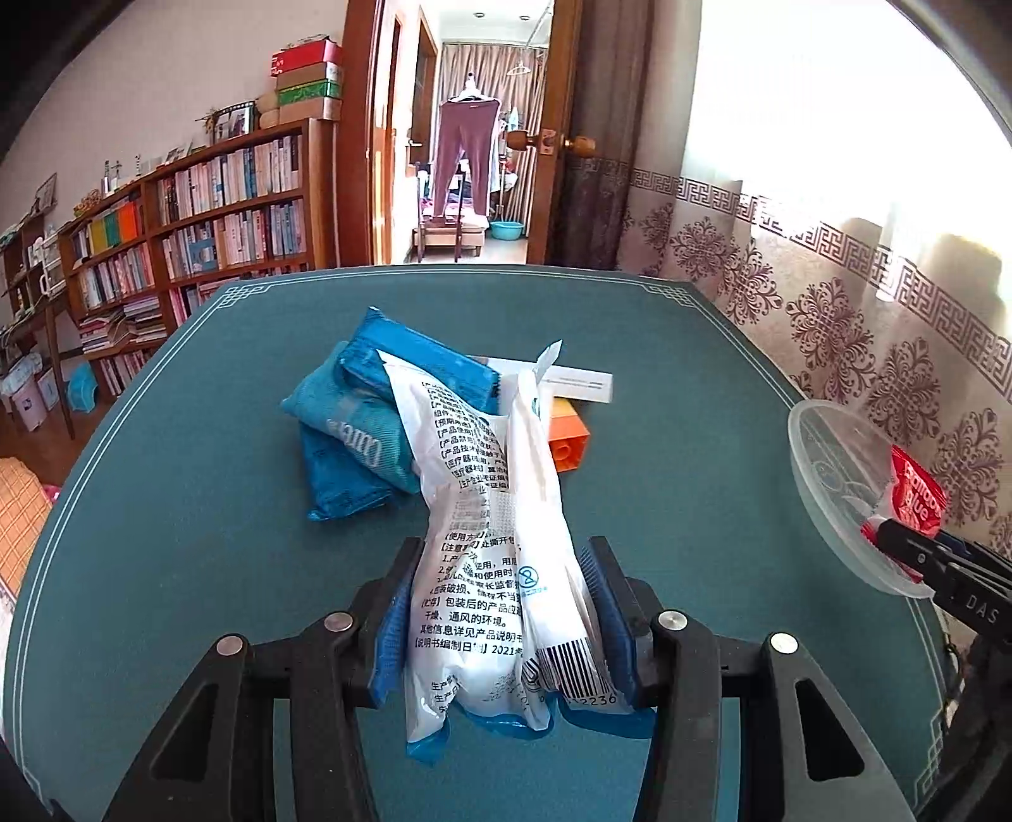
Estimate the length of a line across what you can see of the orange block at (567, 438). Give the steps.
Actual span ≈ 4.3 cm
Edges: (565, 470), (571, 404)
Span in pixels = sqrt((571 - 565)^2 + (470 - 404)^2) = 66 px
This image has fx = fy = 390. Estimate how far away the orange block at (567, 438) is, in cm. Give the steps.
Depth = focal length * actual span / span in pixels = 390 * 4.3 / 66 = 25.4 cm
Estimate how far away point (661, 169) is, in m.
0.683
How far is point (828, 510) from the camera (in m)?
0.197
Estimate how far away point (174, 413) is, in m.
0.257
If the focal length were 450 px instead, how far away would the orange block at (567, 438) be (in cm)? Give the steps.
Depth = focal length * actual span / span in pixels = 450 * 4.3 / 66 = 29.3 cm
